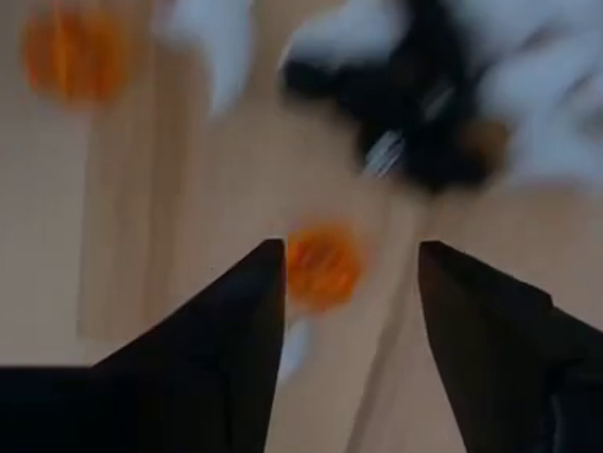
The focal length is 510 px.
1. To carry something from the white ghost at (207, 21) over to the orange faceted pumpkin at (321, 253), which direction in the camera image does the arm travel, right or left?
right
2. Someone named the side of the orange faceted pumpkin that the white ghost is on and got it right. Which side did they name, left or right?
left
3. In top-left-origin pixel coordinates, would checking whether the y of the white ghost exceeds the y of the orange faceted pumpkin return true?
no
